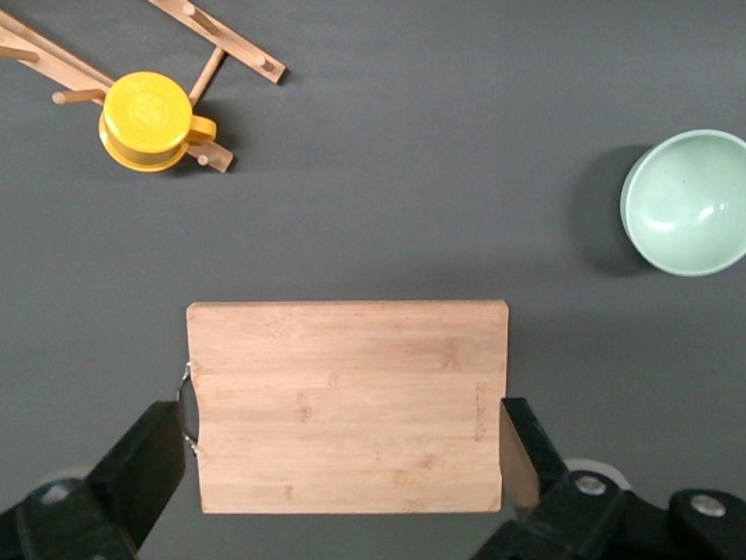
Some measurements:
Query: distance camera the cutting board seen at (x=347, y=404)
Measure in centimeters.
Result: 57.4 centimeters.
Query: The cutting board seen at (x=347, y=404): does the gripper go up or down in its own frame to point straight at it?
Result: Down.
